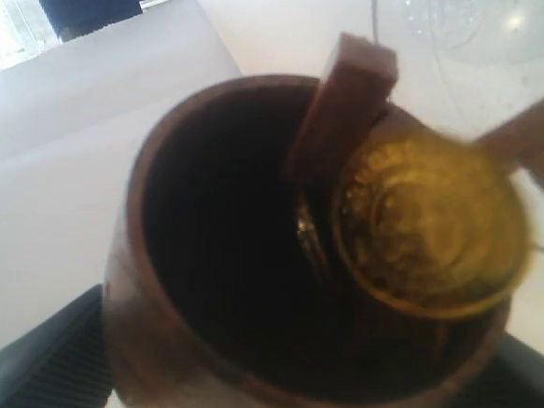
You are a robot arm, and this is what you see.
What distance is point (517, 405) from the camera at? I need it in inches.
3.0 inches
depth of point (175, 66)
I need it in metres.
0.591 metres
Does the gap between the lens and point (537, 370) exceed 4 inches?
No
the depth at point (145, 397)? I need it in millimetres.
82 millimetres
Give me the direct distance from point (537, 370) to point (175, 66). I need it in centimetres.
57.7 centimetres
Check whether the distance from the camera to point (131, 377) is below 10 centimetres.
Yes
